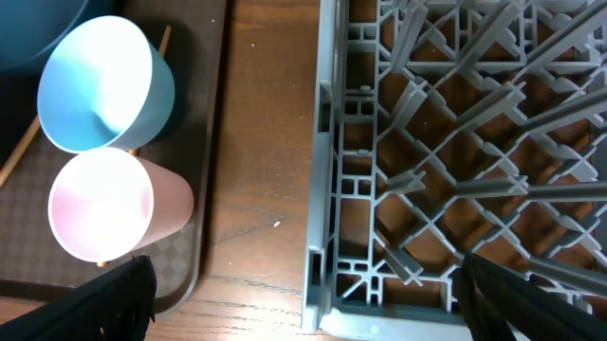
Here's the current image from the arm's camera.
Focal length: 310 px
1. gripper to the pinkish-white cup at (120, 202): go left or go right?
left
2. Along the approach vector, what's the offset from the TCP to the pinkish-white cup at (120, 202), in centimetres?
15
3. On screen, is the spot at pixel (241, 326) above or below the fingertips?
below
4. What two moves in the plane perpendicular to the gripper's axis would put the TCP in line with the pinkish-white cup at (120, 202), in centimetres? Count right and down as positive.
(-15, 6)
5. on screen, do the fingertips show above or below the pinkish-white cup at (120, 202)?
below
